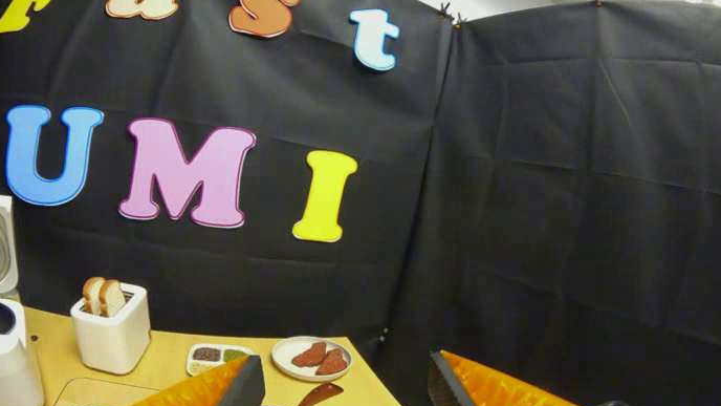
point (x=624, y=159) depth estimate: 665 mm
real distance point (x=480, y=116) to point (x=624, y=159): 538 mm
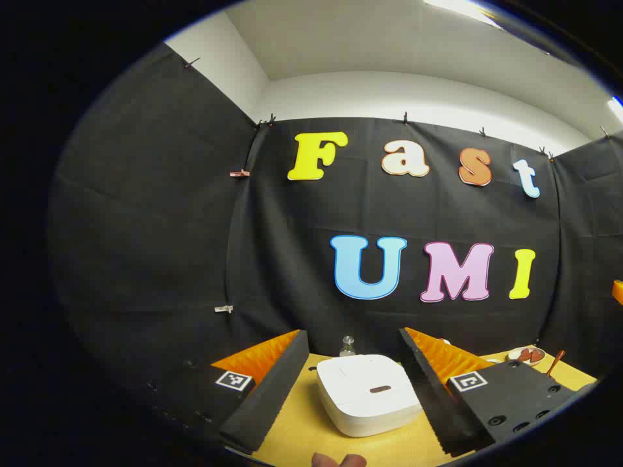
point (x=239, y=155) depth estimate: 1003 mm
real distance point (x=217, y=138) to point (x=203, y=250): 589 mm
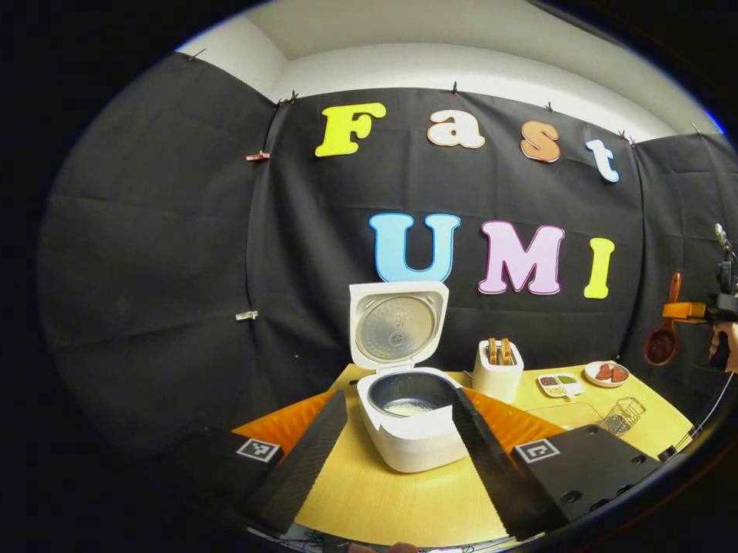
point (x=424, y=253) depth estimate: 876 mm
real distance point (x=310, y=302) to point (x=403, y=205): 562 mm
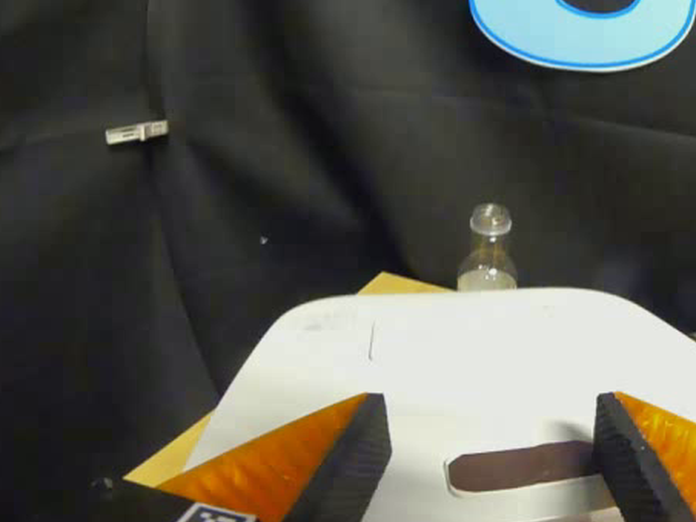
point (x=556, y=229) depth estimate: 588 mm
real distance point (x=92, y=258) to point (x=664, y=77): 880 mm
